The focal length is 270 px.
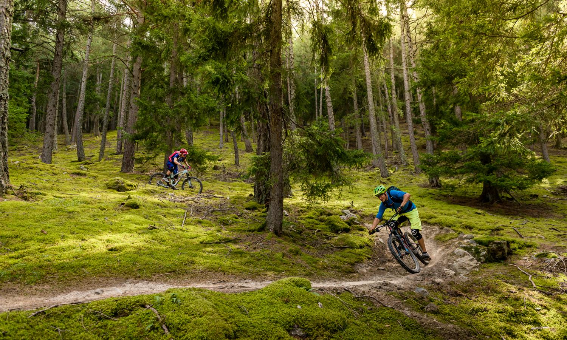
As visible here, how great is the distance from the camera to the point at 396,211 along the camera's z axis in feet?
22.4

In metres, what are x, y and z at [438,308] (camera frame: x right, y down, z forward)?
(2.63, 2.35, 4.61)

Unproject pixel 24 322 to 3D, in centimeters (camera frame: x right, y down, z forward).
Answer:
(-251, 148, 264)

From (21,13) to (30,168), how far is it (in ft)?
31.1

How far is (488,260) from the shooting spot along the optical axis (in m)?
6.69

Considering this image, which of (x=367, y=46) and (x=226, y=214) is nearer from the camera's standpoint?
(x=367, y=46)

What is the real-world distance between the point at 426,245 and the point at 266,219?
5384 millimetres

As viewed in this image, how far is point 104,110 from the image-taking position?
29.5 meters

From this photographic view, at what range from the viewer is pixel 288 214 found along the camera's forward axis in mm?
10617

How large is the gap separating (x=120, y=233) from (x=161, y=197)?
15.3ft

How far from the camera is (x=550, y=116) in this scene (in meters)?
7.14

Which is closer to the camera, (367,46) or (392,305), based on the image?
(392,305)

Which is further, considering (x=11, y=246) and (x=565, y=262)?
(x=565, y=262)

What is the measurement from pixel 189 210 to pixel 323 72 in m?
6.41

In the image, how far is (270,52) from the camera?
7.19 m

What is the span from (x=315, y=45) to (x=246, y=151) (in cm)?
2137

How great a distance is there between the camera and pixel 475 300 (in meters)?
4.98

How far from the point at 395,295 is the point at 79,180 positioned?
40.0 ft

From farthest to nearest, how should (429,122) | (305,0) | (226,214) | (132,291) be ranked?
1. (429,122)
2. (226,214)
3. (305,0)
4. (132,291)

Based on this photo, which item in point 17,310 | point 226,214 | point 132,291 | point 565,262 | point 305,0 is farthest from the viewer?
point 226,214

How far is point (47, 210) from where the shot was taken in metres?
6.56

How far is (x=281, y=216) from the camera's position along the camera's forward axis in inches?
305

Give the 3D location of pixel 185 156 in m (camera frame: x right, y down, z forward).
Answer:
(-4.46, -0.61, 12.38)
